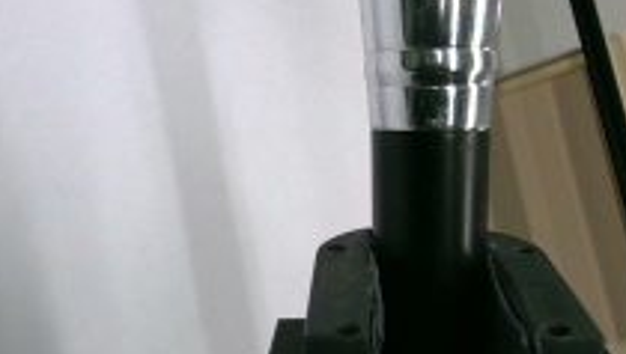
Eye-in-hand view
<question>is the camera less than 2 in away from the brush @ (433, 10)</question>
<answer>No</answer>
<question>is the camera less than 7 in away from the surface at (478, 239)</question>
<answer>Yes</answer>
<question>is the camera less than 5.5 in away from the surface at (585, 349)</question>
<answer>Yes</answer>
<question>is the camera less than 7.9 in away from the surface at (463, 242)</question>
<answer>Yes</answer>
<question>is the camera less than 20 in away from the surface at (257, 245)</question>
<answer>Yes</answer>
